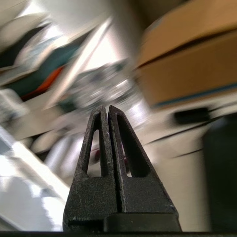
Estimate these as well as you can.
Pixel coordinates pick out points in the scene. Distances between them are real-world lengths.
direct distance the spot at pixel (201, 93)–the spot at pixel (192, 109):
5.7 centimetres.
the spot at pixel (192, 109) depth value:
54.1 centimetres.
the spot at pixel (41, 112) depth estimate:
102.5 centimetres.
